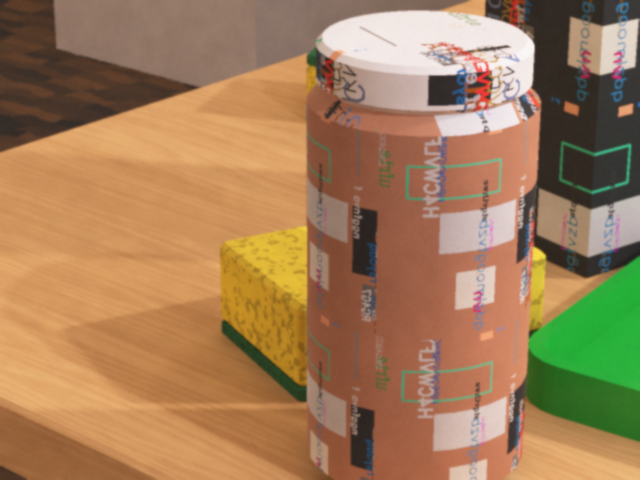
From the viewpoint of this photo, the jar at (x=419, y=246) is 52.2 cm away.
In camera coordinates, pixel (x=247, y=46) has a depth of 347.9 cm.
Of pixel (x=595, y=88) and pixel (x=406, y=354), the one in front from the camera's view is pixel (x=406, y=354).
